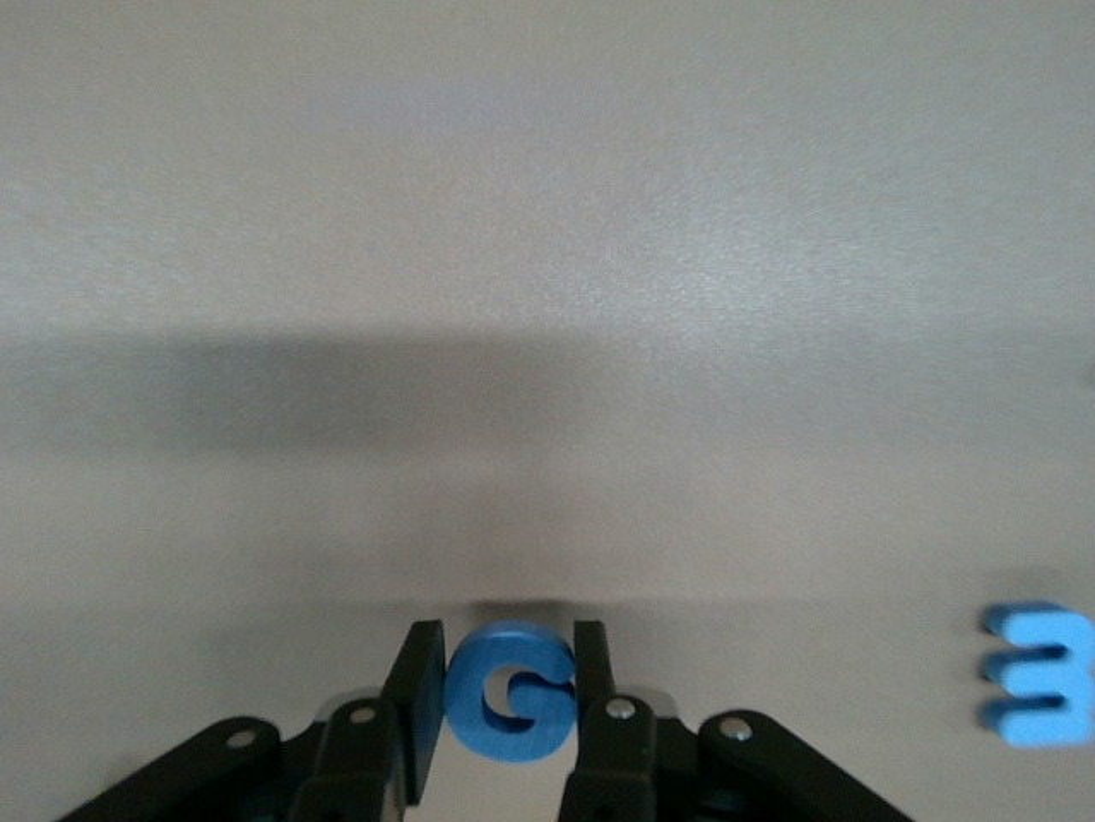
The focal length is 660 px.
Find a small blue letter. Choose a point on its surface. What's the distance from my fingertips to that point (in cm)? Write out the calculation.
Where the fingertips would meet: at (507, 655), depth ≈ 16.4 cm
Small blue letter: at (531, 735), depth ≈ 14.8 cm
Forward = object depth − fingertip depth = 14.8 − 16.4 = -1.6 cm
Right of the fingertips ≈ 0.6 cm
Down from the fingertips ≈ 1.3 cm
Straight-line distance = √(forward² + right² + down²) = √((-1.6)² + 0.6² + 1.3²) = 2.1 cm
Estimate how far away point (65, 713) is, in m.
0.173
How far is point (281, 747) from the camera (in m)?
0.112
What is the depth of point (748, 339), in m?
0.164
